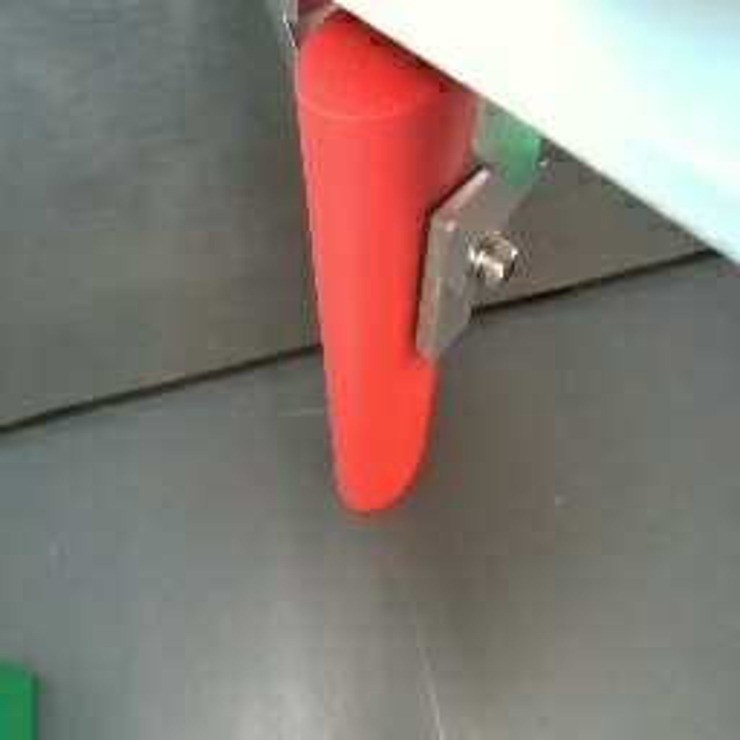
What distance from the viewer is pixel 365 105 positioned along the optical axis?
0.097m

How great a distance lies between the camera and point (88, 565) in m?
0.205

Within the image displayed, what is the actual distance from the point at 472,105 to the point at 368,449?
0.348 feet

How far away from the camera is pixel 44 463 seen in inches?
8.96

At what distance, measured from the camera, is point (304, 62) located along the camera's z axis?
0.105 meters

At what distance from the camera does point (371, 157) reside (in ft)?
0.333

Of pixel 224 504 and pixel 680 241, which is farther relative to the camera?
pixel 680 241

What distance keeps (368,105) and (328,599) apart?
153mm

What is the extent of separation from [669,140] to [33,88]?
0.829 feet

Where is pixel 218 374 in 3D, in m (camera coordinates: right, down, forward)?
(-0.078, 0.000, 0.248)

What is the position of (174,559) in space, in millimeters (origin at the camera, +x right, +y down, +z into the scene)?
(-85, 64, 205)

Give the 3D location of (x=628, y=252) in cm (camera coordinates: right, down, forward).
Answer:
(15.6, -5.3, 26.2)

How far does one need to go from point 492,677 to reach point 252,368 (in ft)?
0.530

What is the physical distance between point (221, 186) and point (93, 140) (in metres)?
0.060

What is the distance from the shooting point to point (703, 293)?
26.5 cm

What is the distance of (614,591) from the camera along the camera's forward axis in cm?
19.3

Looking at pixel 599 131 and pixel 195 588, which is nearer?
pixel 599 131

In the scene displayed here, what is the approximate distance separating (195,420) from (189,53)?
135 mm

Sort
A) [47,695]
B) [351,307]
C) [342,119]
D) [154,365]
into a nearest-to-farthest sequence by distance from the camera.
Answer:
[342,119] < [351,307] < [47,695] < [154,365]

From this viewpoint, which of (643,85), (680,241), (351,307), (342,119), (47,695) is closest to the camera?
(643,85)

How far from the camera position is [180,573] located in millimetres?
202

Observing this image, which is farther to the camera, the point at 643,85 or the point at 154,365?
the point at 154,365

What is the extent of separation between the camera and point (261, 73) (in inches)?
8.61
